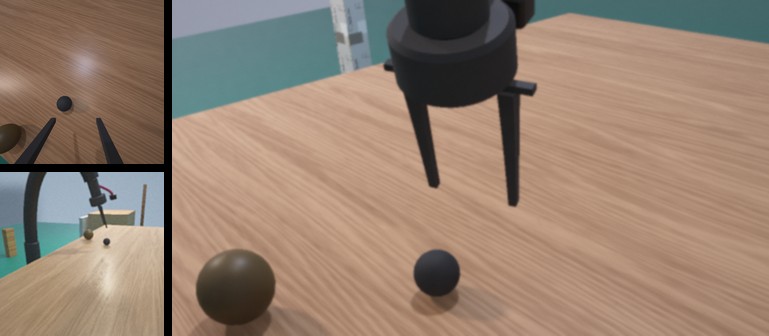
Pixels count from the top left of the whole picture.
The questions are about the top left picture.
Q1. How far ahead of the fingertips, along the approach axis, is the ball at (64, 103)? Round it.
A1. Approx. 3 in.

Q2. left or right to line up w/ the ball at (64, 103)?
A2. It's left for the ball at (64, 103).

